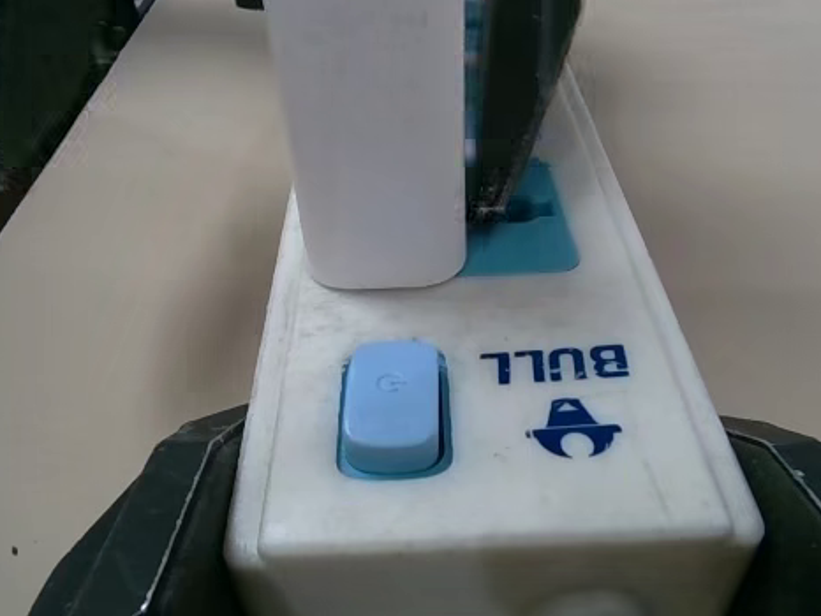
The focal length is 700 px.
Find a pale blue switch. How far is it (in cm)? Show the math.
Pixel: (393, 381)
Edge pixels: (342, 408), (439, 408)
Span in pixels = 439 - 342 = 97 px
Real span ≈ 1.1 cm
Distance = focal length * real span / span in pixels = 700 * 1.1 / 97 = 7.9 cm
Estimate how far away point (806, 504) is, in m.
0.067
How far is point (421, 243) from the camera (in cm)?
9.1
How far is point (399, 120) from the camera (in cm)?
8.0
